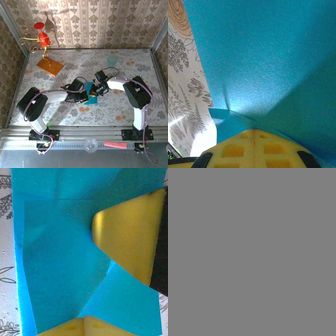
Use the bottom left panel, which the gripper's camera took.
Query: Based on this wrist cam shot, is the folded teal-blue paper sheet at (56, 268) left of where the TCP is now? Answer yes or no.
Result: yes
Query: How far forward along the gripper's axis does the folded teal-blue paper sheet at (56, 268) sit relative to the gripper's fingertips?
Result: 1.0 cm
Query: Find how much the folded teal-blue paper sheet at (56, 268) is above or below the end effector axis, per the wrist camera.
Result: up by 2.8 cm
